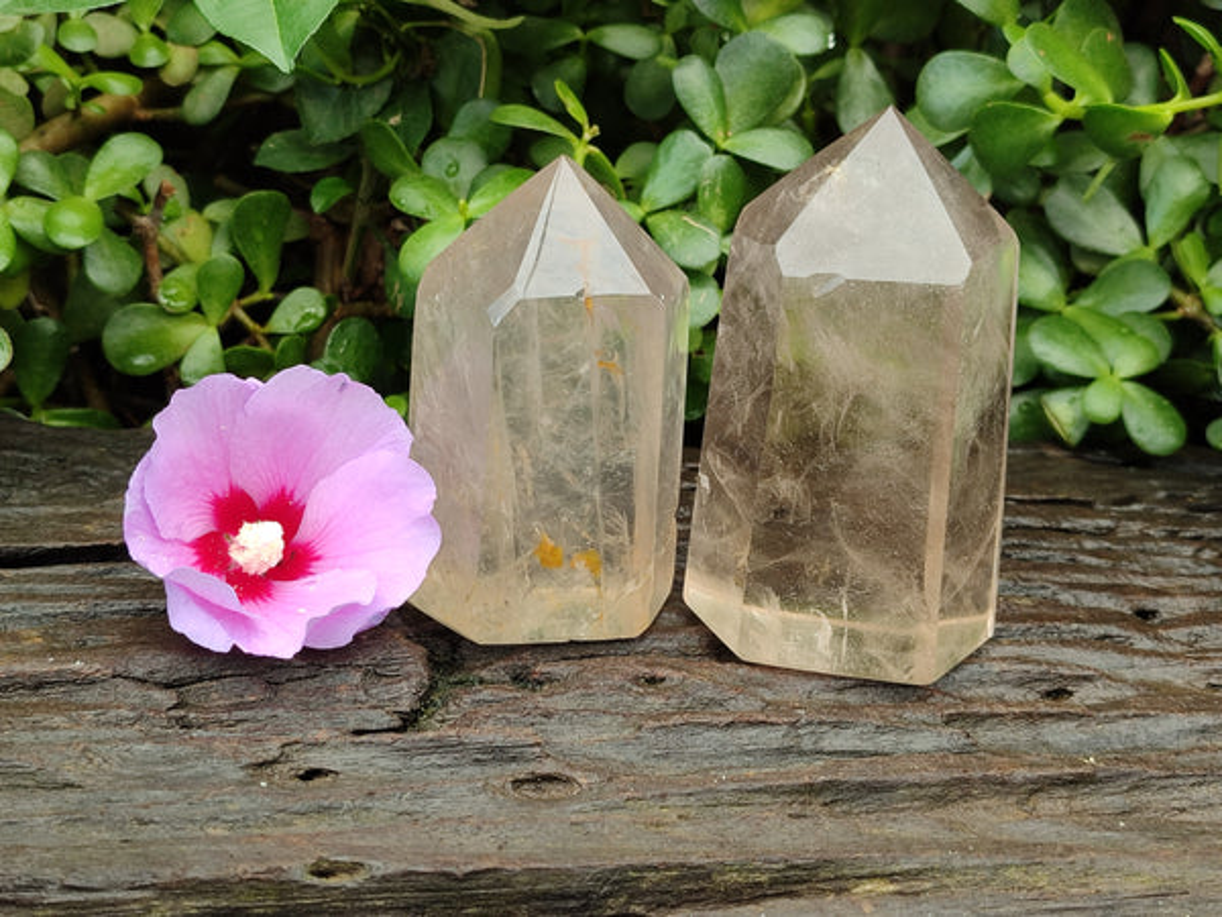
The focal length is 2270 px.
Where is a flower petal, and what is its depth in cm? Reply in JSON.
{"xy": [308, 433], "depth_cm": 50.3}
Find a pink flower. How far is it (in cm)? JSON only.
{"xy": [280, 510], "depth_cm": 50.9}
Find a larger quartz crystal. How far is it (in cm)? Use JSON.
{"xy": [860, 416], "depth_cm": 49.0}
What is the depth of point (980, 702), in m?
0.497
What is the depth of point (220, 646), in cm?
47.7
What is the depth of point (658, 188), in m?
0.579
